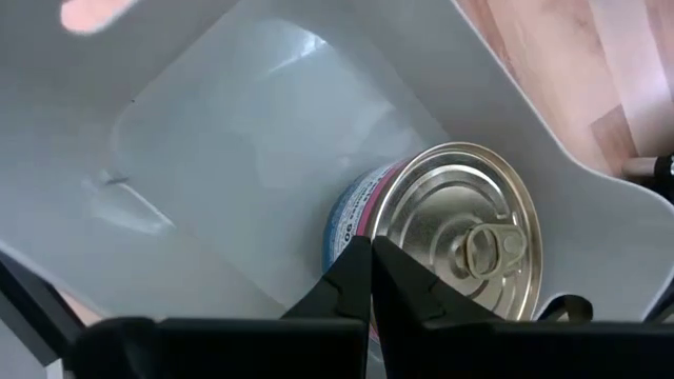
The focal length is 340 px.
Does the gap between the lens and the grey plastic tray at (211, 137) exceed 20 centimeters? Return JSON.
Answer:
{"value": false}
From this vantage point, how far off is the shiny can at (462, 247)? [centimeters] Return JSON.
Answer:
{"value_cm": 12.3}
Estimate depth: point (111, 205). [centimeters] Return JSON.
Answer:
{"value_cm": 14.5}
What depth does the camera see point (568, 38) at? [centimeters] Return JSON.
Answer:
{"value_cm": 20.2}
